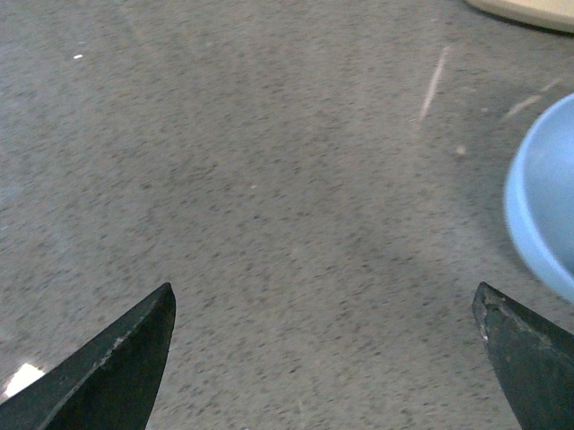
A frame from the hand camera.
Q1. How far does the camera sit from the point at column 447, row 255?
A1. 22.4 centimeters

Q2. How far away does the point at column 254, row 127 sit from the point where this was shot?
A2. 26.6 centimeters

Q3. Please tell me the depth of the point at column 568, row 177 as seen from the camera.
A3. 23.2 centimeters

